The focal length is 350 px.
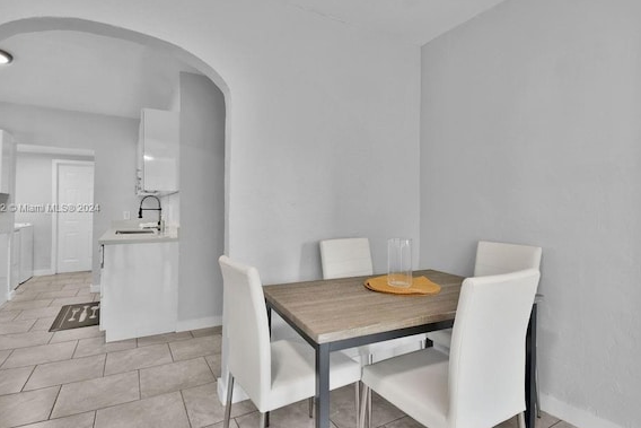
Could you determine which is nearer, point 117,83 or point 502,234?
point 502,234

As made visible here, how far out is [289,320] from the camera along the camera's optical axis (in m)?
1.50

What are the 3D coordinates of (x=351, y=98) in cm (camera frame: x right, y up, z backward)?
(23, 85, -256)

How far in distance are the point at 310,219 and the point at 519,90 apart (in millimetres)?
1538

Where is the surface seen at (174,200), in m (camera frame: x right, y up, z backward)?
(-1.73, 0.16, -4.08)

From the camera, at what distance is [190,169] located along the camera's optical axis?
3.34 meters

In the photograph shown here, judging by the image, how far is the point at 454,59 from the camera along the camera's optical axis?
259 centimetres

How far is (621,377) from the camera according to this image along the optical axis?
5.73ft

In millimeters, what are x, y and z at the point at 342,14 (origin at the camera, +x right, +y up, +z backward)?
(152, 1401, -2422)

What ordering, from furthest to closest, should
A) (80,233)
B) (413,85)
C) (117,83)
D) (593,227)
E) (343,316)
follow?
(80,233) > (117,83) > (413,85) > (593,227) > (343,316)

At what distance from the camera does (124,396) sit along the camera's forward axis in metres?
2.13

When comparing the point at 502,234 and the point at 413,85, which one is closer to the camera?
the point at 502,234

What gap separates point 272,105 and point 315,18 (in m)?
0.74

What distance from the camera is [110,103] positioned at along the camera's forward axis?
4.41 meters

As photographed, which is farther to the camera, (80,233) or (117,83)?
(80,233)

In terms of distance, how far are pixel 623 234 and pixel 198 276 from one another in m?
3.18

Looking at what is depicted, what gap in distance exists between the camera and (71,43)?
9.44 ft

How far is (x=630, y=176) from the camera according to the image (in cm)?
171

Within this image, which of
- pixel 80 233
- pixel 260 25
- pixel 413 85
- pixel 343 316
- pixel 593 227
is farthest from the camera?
pixel 80 233

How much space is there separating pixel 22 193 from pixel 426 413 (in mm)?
7105

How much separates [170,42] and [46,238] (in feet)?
18.8

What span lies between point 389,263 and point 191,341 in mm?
2041

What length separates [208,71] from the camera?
2.11 m
